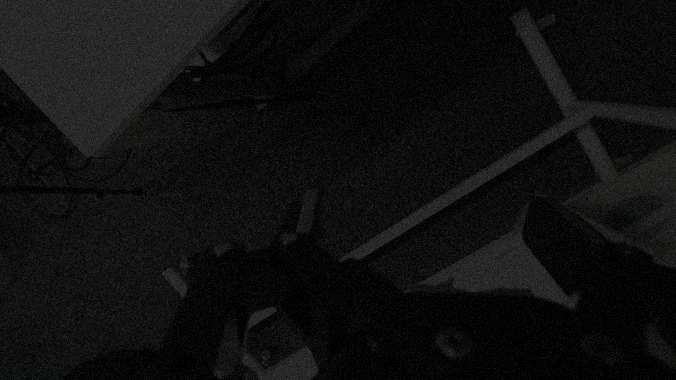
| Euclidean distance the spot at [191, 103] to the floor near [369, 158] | 65.5 cm. |
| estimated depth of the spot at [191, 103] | 55.0 cm. |
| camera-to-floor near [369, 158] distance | 111.6 cm. |
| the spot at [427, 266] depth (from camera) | 119.2 cm. |
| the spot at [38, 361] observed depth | 153.8 cm. |
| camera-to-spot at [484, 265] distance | 45.8 cm. |
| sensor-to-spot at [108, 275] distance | 136.8 cm. |
